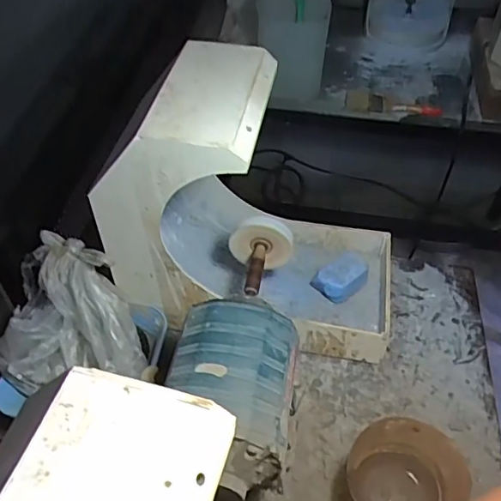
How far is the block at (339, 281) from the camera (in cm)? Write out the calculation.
Opposite edges: (321, 293), (365, 260)
Actual size ≈ 8.1 cm
Apparent size = √((365 - 321)² + (293 - 260)²) = 55 px
Focal length ≈ 530 px
Depth = focal length × actual size / apparent size = 530 × 8.1 / 55 = 78.1 cm
